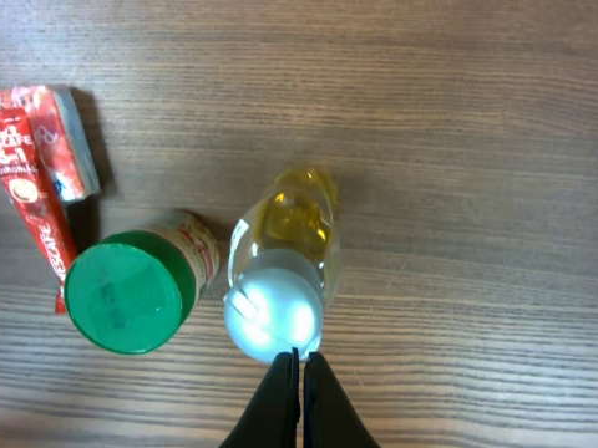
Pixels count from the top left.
From this vantage point, how far off is point (28,421)? In cm, please.
Answer: Around 34.5 cm.
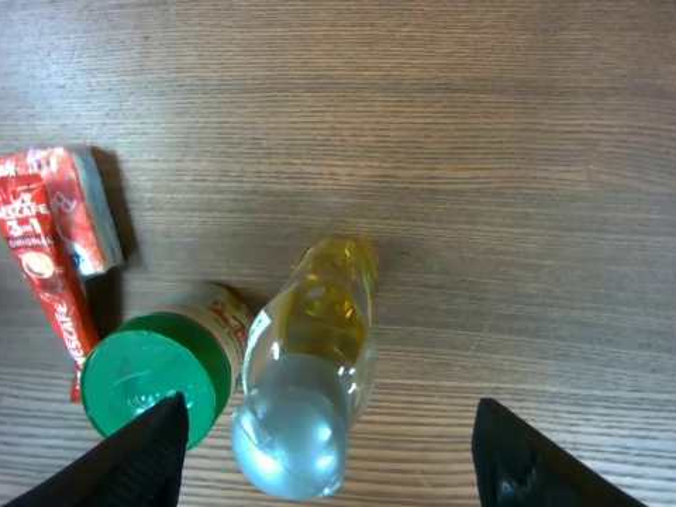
From this vantage point, how far off is point (11,102)? In cm, please.
Answer: Around 27.0 cm.
